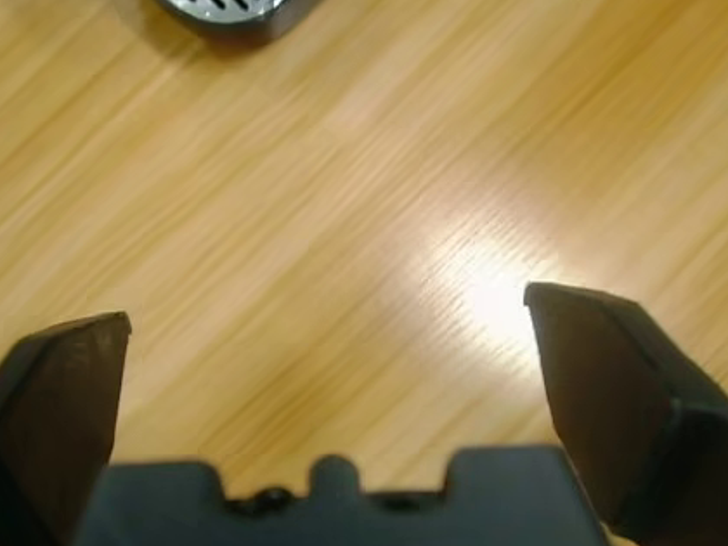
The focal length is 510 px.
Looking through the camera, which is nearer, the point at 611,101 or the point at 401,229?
the point at 401,229

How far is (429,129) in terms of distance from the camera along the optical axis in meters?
0.24

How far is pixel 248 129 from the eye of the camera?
0.741ft

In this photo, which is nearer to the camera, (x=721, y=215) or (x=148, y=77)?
(x=148, y=77)

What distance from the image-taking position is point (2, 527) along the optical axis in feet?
0.23

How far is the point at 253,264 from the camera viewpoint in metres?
0.22

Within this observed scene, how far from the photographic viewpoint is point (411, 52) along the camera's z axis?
24.2 cm

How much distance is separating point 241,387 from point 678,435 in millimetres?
167

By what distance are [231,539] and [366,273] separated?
182 millimetres

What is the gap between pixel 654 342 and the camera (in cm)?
8.7

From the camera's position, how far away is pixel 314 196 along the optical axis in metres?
0.23

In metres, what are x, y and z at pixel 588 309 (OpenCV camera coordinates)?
(0.042, 0.007, 0.100)

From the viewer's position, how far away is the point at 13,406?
0.240ft

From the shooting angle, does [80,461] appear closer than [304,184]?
Yes

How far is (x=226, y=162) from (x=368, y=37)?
82 mm

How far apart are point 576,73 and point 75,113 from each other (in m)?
0.22

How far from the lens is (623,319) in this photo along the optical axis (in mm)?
92

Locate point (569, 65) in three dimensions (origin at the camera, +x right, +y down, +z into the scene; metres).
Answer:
(0.090, -0.090, 0.252)

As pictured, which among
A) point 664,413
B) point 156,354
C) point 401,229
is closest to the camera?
point 664,413

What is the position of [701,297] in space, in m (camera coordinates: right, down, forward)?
(0.151, 0.012, 0.245)

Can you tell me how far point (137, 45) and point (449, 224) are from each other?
15.1cm

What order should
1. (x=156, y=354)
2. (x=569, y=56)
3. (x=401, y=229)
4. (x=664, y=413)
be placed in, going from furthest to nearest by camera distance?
(x=569, y=56) → (x=401, y=229) → (x=156, y=354) → (x=664, y=413)

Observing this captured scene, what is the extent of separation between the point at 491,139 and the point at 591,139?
4.6cm
